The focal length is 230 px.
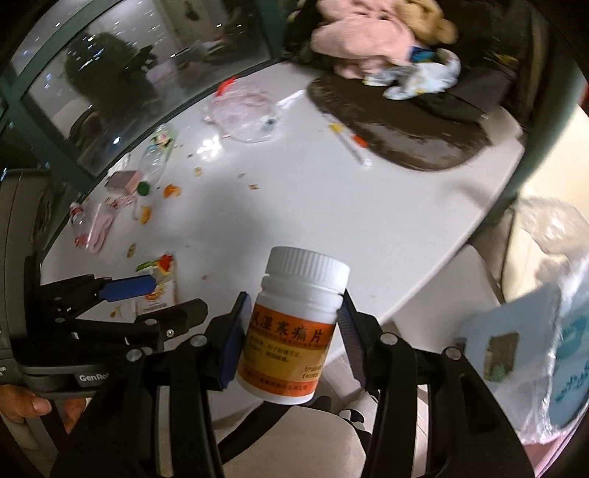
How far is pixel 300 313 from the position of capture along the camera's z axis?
9.2 cm

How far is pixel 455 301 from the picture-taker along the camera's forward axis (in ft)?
1.329

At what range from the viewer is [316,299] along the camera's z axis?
9.5cm

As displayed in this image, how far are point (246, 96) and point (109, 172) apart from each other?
0.519 m

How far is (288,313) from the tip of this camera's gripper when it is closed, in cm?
3.8

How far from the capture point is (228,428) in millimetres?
211

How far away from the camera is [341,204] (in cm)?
31.9

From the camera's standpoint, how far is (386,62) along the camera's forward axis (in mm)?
319

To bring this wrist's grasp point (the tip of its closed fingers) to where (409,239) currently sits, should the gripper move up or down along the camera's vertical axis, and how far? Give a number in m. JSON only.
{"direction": "up", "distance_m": 0.042}

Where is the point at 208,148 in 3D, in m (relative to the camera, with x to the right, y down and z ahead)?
(-0.190, -0.215, 0.454)

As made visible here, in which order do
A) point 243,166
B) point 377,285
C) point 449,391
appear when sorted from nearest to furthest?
point 449,391 → point 377,285 → point 243,166

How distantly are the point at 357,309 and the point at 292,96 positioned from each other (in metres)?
0.496

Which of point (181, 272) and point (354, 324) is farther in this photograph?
point (181, 272)

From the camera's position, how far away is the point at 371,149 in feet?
1.157

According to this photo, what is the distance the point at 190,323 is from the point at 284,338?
0.073 m

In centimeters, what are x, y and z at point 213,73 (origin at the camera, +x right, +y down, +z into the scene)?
(-26.3, -57.1, 56.4)

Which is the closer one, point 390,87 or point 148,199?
point 390,87

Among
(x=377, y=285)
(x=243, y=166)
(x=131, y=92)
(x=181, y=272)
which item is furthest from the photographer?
(x=131, y=92)

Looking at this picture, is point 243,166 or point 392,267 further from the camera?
point 243,166

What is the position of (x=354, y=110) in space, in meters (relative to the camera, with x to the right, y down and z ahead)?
(0.117, -0.249, 0.359)

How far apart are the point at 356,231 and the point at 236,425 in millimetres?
308

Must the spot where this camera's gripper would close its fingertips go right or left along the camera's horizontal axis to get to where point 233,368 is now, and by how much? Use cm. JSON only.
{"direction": "left", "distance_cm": 2.5}

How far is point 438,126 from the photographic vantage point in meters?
0.299

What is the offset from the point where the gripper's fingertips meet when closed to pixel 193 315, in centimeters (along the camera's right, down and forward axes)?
(-6.5, 1.0, 0.1)

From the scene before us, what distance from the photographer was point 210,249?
1.095 ft

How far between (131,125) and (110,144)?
9.9 centimetres

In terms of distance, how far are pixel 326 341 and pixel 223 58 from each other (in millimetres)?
827
